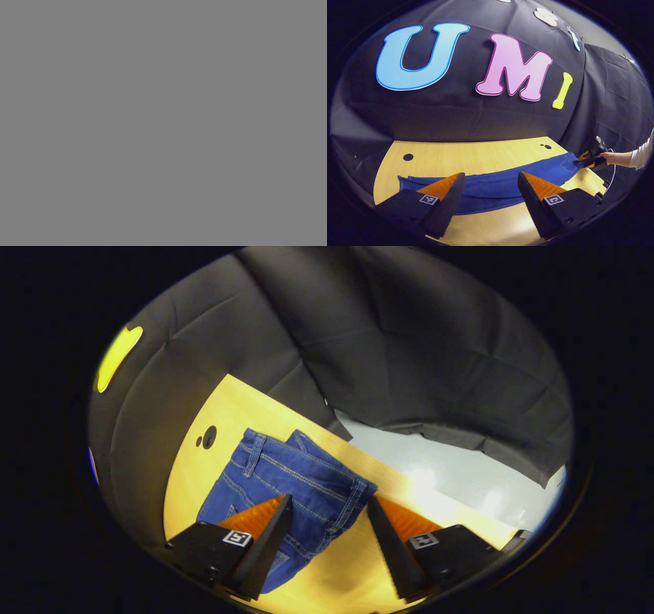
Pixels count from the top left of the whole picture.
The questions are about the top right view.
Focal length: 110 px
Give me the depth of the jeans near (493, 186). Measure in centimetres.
roughly 33.7 cm
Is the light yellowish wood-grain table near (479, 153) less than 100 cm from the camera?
yes
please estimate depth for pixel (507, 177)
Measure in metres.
roughly 0.393 m
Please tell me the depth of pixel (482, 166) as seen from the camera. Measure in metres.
roughly 0.428 m
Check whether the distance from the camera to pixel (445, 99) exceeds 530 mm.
no
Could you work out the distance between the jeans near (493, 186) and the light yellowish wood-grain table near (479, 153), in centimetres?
roughly 19.8 cm
